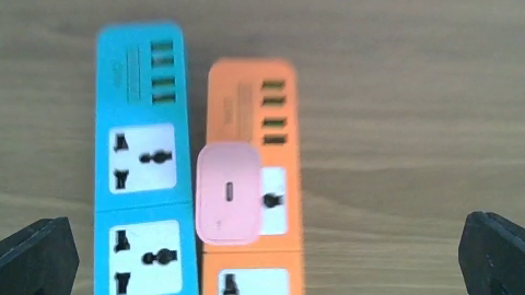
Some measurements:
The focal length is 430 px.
Query: Is it false or true that the pink plug @ x=230, y=193 lies on the side of the blue power strip @ x=129, y=69 opposite the left?
Result: True.
Query: If I'm facing the camera, should I look to my left or right of the blue power strip @ x=129, y=69 to find the orange power strip @ x=244, y=96?
Result: Left.
